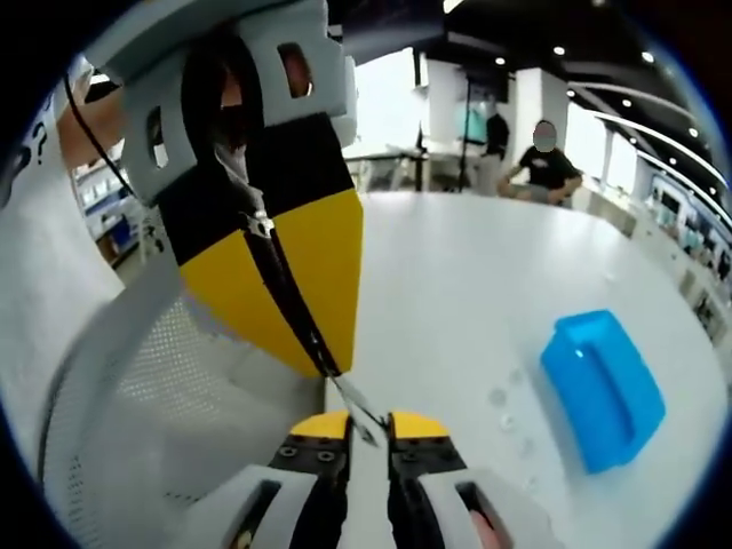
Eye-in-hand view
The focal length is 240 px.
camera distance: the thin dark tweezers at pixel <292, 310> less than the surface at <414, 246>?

yes

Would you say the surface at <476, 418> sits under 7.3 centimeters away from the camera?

no

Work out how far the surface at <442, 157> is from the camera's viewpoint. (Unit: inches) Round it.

approx. 70 inches

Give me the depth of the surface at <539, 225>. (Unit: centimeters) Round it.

approx. 52 centimeters

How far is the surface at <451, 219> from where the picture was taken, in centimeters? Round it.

approx. 52 centimeters

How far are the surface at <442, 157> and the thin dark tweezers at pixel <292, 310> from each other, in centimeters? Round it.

approx. 216 centimeters

